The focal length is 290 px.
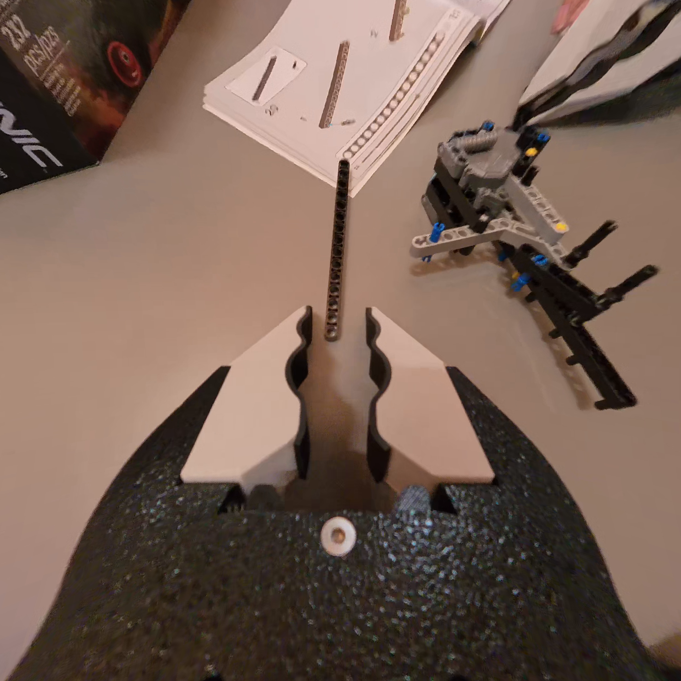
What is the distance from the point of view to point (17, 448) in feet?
0.432

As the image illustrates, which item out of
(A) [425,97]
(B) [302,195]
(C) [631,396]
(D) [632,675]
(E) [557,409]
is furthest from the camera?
(A) [425,97]

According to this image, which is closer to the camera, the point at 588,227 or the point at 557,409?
the point at 557,409

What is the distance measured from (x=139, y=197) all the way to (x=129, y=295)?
0.066 m

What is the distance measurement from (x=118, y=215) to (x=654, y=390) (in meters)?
0.326

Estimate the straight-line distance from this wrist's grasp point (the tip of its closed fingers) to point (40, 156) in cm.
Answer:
19.1

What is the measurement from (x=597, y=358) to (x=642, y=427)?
5.8 cm

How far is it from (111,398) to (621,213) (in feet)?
1.092

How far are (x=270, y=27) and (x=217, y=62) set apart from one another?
0.187ft

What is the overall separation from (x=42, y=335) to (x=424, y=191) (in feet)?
0.771

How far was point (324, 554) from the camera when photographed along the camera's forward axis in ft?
0.157

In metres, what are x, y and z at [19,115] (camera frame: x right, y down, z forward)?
(-0.161, -0.113, 0.143)

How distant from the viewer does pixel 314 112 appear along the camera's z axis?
20.3 centimetres

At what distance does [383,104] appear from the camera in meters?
0.206

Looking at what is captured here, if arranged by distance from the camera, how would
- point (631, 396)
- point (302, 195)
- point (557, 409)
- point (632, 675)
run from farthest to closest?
point (302, 195), point (557, 409), point (631, 396), point (632, 675)

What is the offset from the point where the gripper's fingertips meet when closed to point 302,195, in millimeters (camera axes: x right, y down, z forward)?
(-25, -79, 31)

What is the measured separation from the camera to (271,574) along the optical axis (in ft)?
0.149

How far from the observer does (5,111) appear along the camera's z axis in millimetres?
140

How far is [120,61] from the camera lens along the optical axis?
17.9cm

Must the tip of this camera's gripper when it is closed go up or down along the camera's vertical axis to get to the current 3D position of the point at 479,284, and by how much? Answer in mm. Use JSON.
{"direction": "up", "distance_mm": 20}

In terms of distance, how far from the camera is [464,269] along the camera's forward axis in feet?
0.579

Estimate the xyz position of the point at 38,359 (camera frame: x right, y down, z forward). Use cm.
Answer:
(-15.2, 0.9, 14.4)

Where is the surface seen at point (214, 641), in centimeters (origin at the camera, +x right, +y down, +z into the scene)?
(-1.7, 4.1, 3.9)

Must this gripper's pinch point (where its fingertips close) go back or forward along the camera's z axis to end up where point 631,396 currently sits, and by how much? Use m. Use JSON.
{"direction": "back", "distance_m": 0.024}

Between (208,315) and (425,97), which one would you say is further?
(425,97)

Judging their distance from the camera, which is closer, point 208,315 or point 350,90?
point 208,315

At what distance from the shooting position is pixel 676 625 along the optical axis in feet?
0.423
